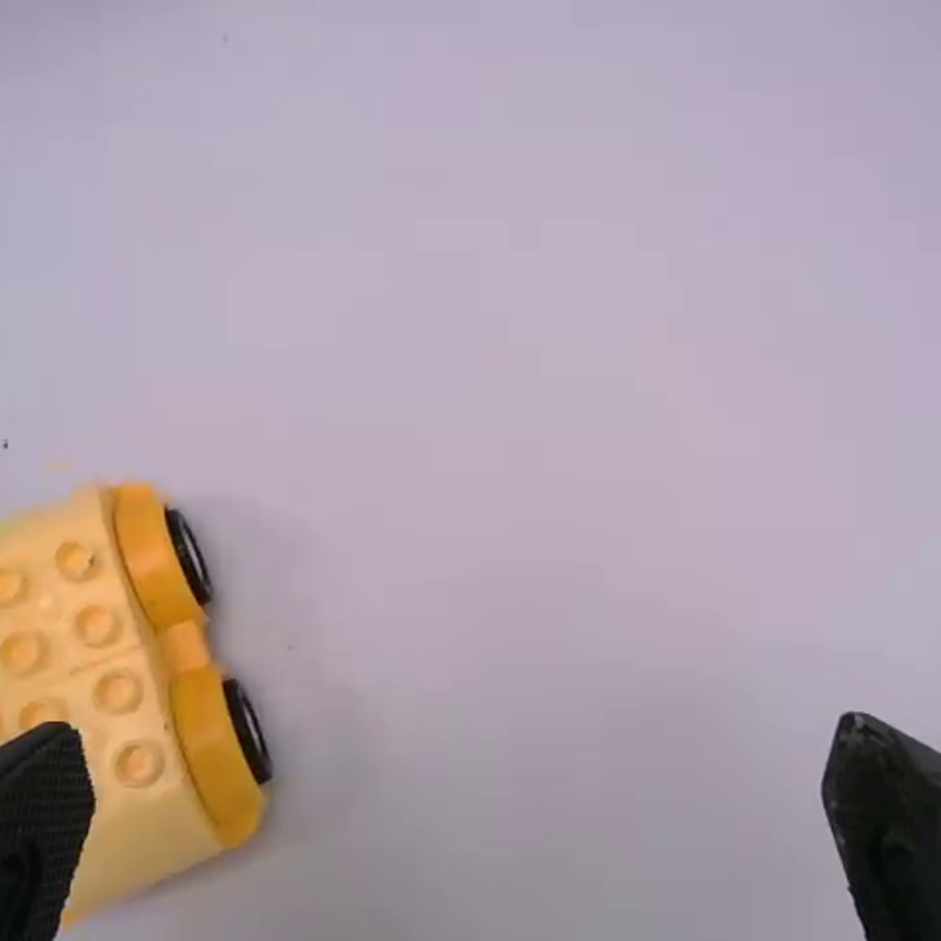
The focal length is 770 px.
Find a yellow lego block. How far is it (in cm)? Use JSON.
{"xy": [65, 616], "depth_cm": 16.9}
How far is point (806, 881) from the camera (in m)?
0.20
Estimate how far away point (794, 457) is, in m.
0.25
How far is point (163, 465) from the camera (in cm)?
22.5
